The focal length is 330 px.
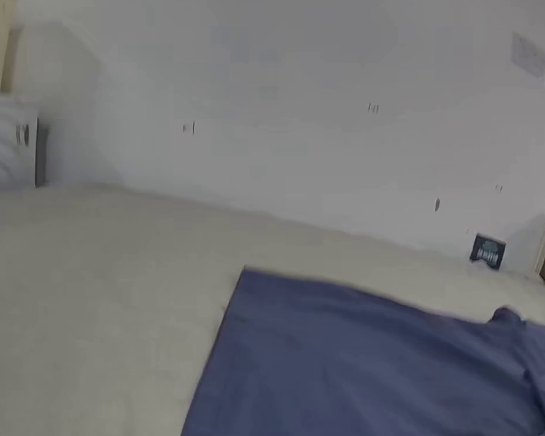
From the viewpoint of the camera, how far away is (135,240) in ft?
1.949

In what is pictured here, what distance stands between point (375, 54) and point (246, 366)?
123.3 cm

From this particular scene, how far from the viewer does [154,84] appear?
119.0 cm

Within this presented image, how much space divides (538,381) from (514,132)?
123.1 cm

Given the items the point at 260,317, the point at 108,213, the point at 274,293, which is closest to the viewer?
the point at 260,317

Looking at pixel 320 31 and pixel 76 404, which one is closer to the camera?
pixel 76 404

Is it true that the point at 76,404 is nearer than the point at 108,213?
Yes

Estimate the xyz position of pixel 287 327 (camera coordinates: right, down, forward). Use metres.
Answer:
(0.019, 0.132, 0.388)

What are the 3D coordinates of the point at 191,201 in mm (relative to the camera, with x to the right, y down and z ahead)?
(-258, -59, 1059)

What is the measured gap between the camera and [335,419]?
9.84 inches

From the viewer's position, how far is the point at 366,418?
25.6 cm

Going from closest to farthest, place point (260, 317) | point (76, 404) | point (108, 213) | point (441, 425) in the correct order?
1. point (76, 404)
2. point (441, 425)
3. point (260, 317)
4. point (108, 213)

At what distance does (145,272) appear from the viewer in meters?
0.465

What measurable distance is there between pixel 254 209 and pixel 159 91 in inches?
23.22

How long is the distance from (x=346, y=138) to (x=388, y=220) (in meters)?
0.352

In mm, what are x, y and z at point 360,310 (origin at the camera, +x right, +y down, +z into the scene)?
(127, 127, 451)

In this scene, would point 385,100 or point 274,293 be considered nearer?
point 274,293

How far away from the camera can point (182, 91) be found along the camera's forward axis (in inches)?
47.08

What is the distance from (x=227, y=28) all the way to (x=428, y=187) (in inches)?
37.85

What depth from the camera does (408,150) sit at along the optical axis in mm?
1223

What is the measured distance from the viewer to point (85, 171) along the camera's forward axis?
124.9 cm

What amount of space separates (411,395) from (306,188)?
3.270 ft

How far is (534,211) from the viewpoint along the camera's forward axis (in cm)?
124.3
